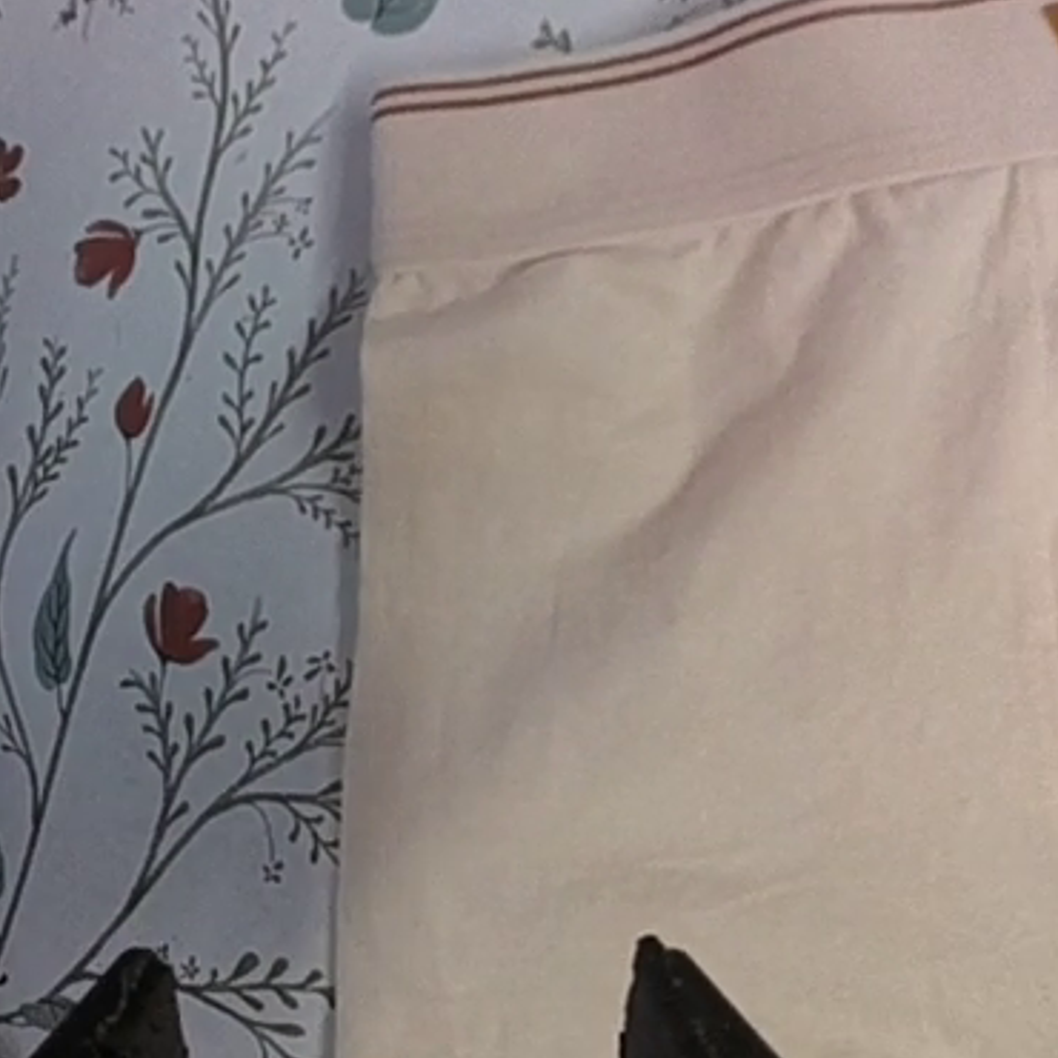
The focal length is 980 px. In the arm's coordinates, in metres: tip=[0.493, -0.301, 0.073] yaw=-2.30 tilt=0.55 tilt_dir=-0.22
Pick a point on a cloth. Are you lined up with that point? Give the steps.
Cloth: pixel (844, 576)
Where the gripper would land: (521, 821)
Gap right in the image ≈ 0.053 m
Gap up in the image ≈ 0.042 m
Image right, in the arm's axes = (cos(yaw), sin(yaw)) = (cos(-2.30), sin(-2.30)) = (-0.666, -0.746)
Image up, in the arm's axes = (-sin(yaw), cos(yaw)) = (0.746, -0.666)
Move = gap right × image right + gap up × image up = 0.053 × (-0.666, -0.746) + 0.042 × (0.746, -0.666) = (-0.004, -0.068) m
Target = tip + move = (0.493, -0.301) + (-0.004, -0.068) = (0.489, -0.369) m
Distance to move = √((-0.004)² + (-0.068)²) = 0.068 m
Lined up (within 0.02 m)? 0.068 ≥ 0.02, so no
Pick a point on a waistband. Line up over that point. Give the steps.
Waistband: pixel (856, 81)
Where the gripper would land: (521, 821)
Gap right in the image ≈ 0.060 m
Gap up in the image ≈ 0.125 m
Image right, in the arm's axes = (cos(yaw), sin(yaw)) = (cos(-2.30), sin(-2.30)) = (-0.666, -0.746)
Image up, in the arm's axes = (-sin(yaw), cos(yaw)) = (0.746, -0.666)
Move = gap right × image right + gap up × image up = 0.060 × (-0.666, -0.746) + 0.125 × (0.746, -0.666) = (0.053, -0.128) m
Target = tip + move = (0.493, -0.301) + (0.053, -0.128) = (0.546, -0.429) m
Distance to move = √(0.053² + (-0.128)²) = 0.139 m
Already lined up (within 0.02 m)? 0.139 ≥ 0.02, so no
